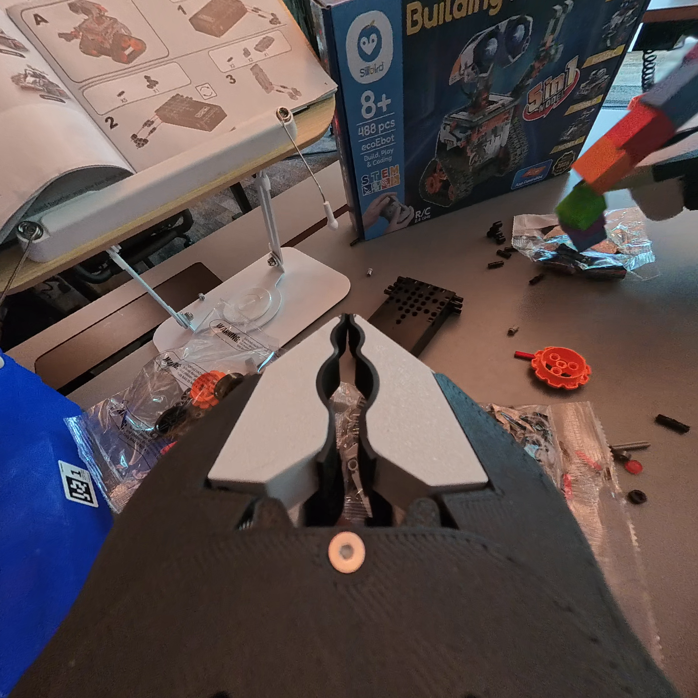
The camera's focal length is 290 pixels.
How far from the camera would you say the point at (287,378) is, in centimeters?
About 9 centimeters.
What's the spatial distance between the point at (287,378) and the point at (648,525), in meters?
About 0.24 meters.
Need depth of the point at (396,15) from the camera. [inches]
About 10 inches.
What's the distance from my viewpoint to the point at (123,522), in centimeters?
About 6 centimeters.
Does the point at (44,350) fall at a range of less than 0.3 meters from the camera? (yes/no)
No.
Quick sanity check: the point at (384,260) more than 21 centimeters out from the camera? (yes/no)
Yes.
